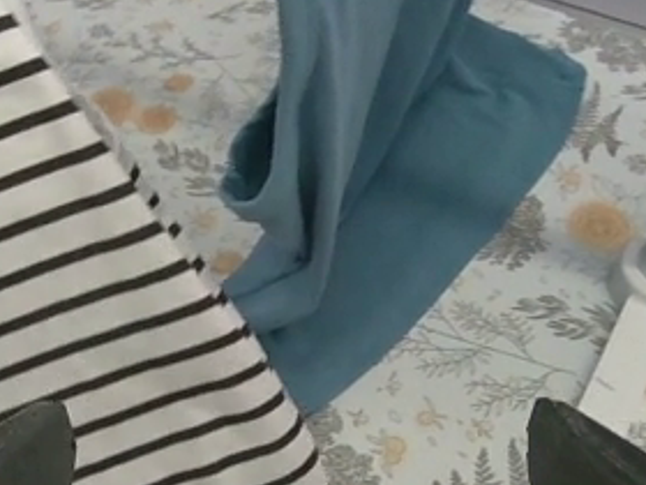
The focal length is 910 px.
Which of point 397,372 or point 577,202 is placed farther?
point 577,202

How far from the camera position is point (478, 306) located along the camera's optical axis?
0.56 meters

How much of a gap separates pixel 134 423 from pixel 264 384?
54 millimetres

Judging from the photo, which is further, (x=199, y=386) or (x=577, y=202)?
(x=577, y=202)

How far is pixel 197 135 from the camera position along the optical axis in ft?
2.15

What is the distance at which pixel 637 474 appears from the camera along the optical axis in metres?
0.11

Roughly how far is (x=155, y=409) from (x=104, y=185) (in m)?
0.09

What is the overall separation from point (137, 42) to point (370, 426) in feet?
1.23

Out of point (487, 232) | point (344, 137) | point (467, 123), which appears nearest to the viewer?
point (344, 137)

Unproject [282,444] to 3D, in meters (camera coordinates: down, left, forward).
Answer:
(0.086, 0.017, 0.381)

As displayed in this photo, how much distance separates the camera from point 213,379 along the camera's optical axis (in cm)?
35.5

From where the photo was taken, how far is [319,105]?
13.86 inches

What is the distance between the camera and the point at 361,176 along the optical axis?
0.57 m

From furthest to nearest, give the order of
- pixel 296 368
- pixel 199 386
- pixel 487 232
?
pixel 487 232
pixel 296 368
pixel 199 386

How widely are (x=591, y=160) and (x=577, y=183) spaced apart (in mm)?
23

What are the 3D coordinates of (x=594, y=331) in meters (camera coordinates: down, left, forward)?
(0.053, -0.161, 0.540)

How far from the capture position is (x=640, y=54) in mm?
677

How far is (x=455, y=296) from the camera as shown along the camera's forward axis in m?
0.56

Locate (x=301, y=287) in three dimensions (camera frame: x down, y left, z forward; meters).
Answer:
(0.024, 0.012, 0.476)

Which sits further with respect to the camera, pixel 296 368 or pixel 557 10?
pixel 557 10

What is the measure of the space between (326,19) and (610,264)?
31.4 cm

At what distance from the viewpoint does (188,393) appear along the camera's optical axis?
35.4cm
